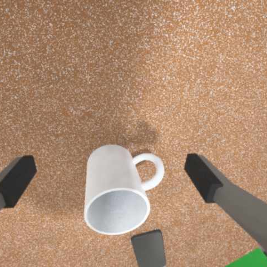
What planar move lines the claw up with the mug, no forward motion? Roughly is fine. Right by 3 millimetres, down by 67 millimetres
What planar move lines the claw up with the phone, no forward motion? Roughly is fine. Right by 83 millimetres, down by 349 millimetres
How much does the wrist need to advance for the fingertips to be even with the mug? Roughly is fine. 66 millimetres
